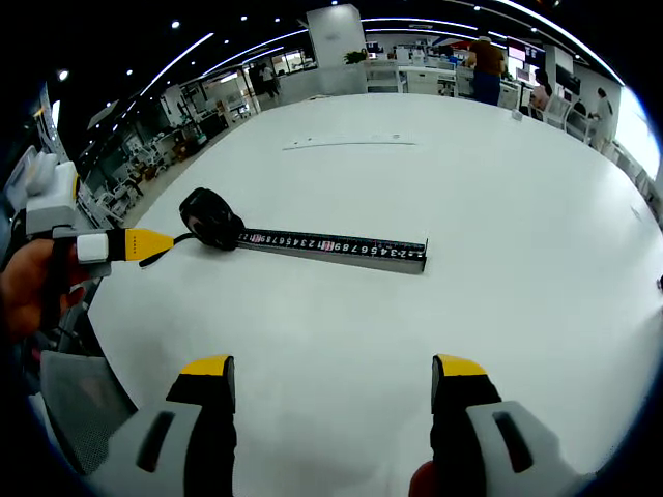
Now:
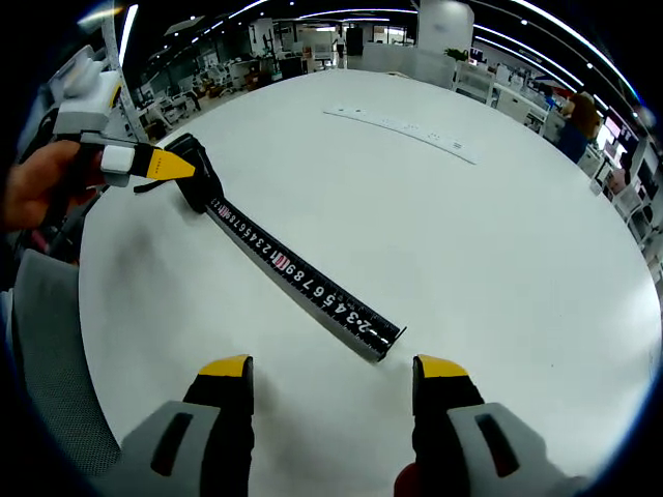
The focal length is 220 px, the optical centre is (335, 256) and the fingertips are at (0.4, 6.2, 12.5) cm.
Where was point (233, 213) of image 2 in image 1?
[267, 235]
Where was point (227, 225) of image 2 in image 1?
[267, 245]
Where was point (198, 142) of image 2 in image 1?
[213, 192]
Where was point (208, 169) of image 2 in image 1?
[230, 212]
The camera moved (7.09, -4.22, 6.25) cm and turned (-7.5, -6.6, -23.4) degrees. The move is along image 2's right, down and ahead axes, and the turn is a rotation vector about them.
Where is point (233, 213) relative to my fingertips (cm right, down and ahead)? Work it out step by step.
Same point in image 1: (267, 235)
Lens distortion: too large to triangulate
Depth by eye: about 20.3 cm
Right of the camera: about -10.3 cm
Down from the camera: about -4.3 cm
From the fingertips = (right, down, depth) - fingertips = (-10.3, -4.3, 20.3) - (0.4, 6.2, 12.5) = (-10.7, -10.5, 7.8) cm
Between the fingers? no
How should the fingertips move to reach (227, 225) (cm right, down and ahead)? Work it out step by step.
Same point in image 1: (267, 245)
Lens distortion: too large to triangulate
Depth by eye: about 20.0 cm
Right of the camera: about -10.8 cm
Down from the camera: about -3.1 cm
From the fingertips = (right, down, depth) - fingertips = (-10.8, -3.1, 20.0) - (0.4, 6.2, 12.5) = (-11.2, -9.3, 7.5) cm
Between the fingers? no
